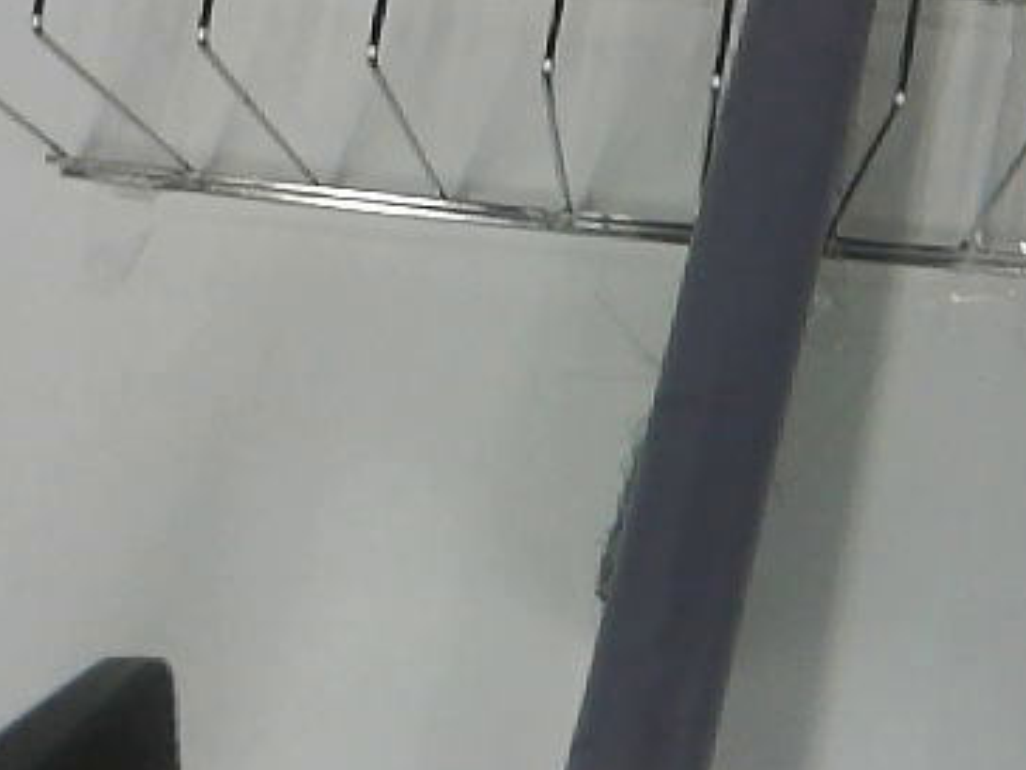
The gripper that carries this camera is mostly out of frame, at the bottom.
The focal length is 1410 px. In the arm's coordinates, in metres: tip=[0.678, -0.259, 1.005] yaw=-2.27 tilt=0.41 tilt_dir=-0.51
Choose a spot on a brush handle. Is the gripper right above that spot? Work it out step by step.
Brush handle: at (714, 469)
Going straight down, the gripper lands at: (660, 580)
Offset right in the image ≈ 0.011 m
Offset up in the image ≈ 0.021 m
Image right, in the arm's axes = (cos(yaw), sin(yaw)) = (cos(-2.27), sin(-2.27)) = (-0.644, -0.765)
Image up, in the arm's axes = (-sin(yaw), cos(yaw)) = (0.765, -0.644)
Move = offset right × image right + offset up × image up = 0.011 × (-0.644, -0.765) + 0.021 × (0.765, -0.644) = (0.009, -0.022) m
New position = tip + move = (0.678, -0.259) + (0.009, -0.022) = (0.687, -0.281) m
Length of the move = √(0.009² + (-0.022)²) = 0.024 m
Lined up (within 0.02 m)? 0.024 ≥ 0.02, so no
